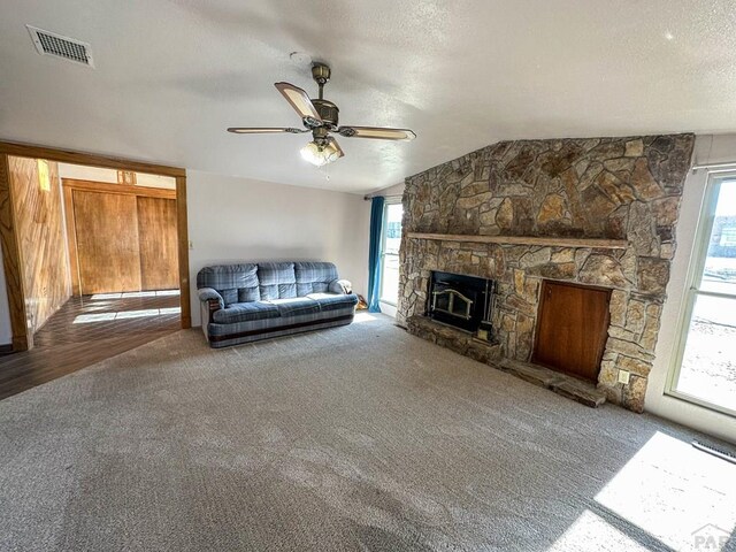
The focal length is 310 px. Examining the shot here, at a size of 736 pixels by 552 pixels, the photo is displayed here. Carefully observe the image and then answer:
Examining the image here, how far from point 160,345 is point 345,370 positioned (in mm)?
2379

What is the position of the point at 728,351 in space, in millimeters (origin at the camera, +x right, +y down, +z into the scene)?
(2930, 612, 2543)

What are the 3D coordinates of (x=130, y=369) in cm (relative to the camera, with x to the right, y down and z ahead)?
(-243, 96, 320)

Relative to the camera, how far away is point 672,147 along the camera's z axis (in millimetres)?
2643

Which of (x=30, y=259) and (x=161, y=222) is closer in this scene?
(x=30, y=259)

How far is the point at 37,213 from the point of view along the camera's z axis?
4.34 metres

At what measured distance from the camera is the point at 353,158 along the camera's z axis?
4051 mm

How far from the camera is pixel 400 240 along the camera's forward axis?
5.33 m

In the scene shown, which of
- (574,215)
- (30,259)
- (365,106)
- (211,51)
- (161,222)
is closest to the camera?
(211,51)

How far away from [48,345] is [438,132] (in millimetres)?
5128

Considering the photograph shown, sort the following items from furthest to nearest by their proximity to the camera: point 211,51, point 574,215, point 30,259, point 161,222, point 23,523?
1. point 161,222
2. point 30,259
3. point 574,215
4. point 211,51
5. point 23,523

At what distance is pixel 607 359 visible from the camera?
3027 mm

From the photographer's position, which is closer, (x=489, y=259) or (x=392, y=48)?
(x=392, y=48)

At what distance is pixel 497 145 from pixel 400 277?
7.91 feet

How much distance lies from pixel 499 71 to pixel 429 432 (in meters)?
2.63

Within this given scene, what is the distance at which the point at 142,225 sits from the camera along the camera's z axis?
21.8ft

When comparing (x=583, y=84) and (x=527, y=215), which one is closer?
(x=583, y=84)

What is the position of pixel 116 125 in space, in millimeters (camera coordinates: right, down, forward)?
(-2457, -1467, 3059)

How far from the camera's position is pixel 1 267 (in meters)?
3.37

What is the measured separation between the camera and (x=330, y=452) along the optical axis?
2156 millimetres

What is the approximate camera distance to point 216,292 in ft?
13.9

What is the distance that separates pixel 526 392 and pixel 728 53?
2.77 meters

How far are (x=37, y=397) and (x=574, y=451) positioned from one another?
4.30 meters
